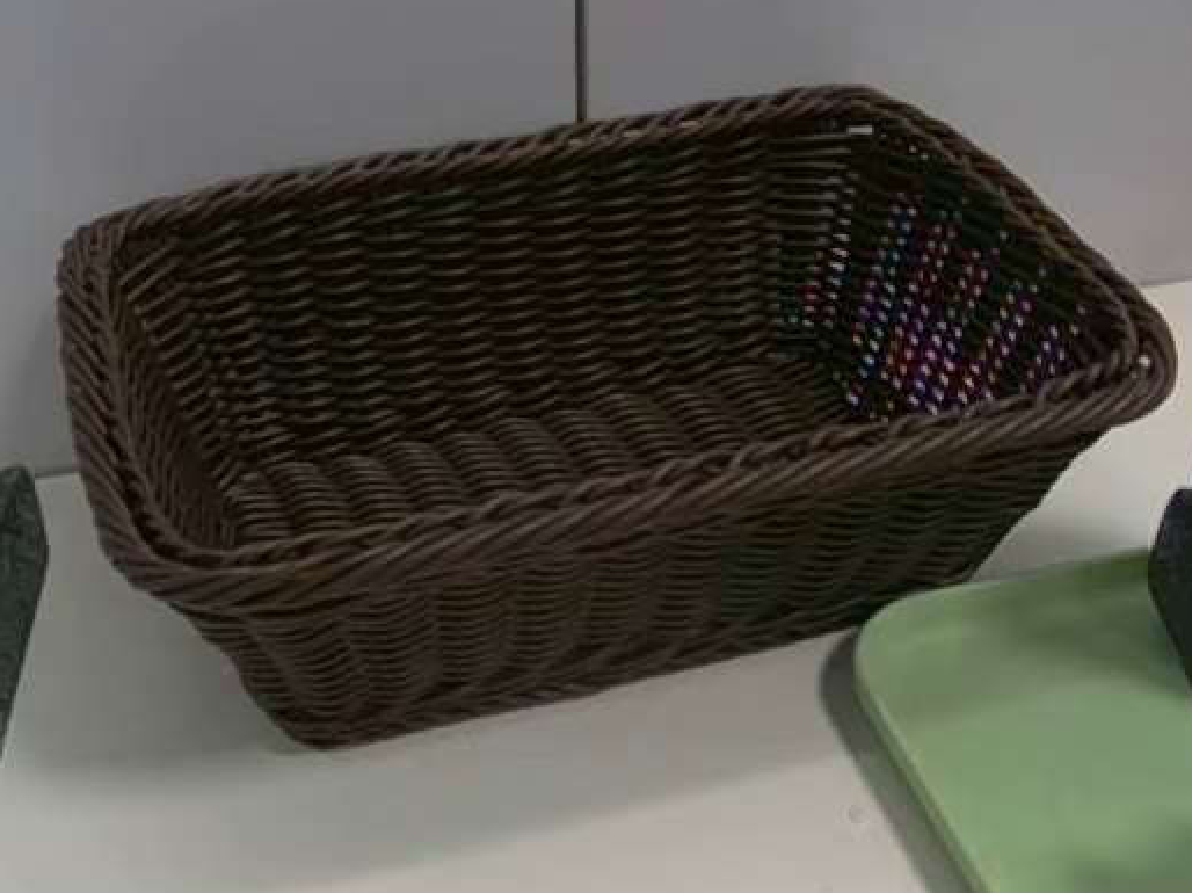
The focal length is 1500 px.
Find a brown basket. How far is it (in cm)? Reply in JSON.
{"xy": [557, 404], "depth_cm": 55.5}
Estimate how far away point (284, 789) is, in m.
0.434
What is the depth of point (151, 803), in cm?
43.2
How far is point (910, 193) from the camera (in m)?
0.508
